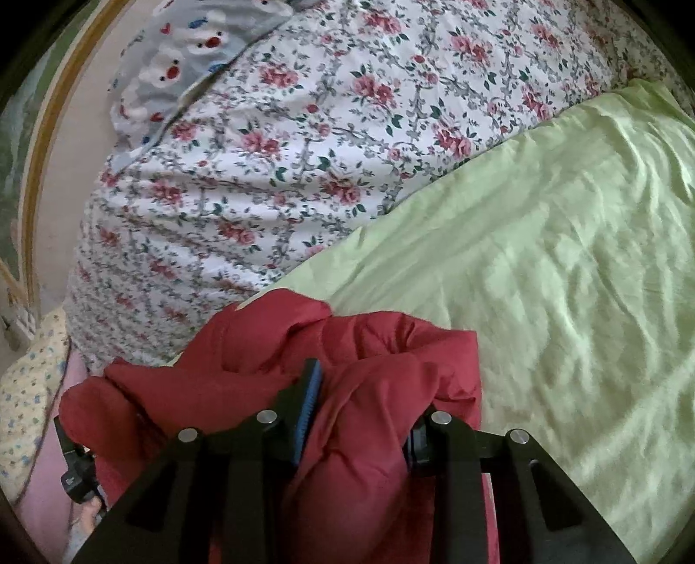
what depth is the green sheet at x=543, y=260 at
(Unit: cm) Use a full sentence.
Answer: From the lens, the green sheet at x=543, y=260 is about 17.2 cm away.
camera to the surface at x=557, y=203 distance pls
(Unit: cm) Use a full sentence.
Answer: The distance from the camera to the surface at x=557, y=203 is 18.2 cm.
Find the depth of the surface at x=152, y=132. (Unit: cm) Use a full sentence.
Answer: The camera sees the surface at x=152, y=132 at a depth of 24.0 cm.
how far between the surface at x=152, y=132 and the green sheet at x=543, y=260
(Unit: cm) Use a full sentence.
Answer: From the surface at x=152, y=132 to the green sheet at x=543, y=260 it is 47.9 cm.
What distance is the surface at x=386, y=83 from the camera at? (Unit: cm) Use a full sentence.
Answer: The range from the camera to the surface at x=386, y=83 is 23.5 cm.
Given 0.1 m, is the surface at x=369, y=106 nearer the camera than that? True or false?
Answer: False.
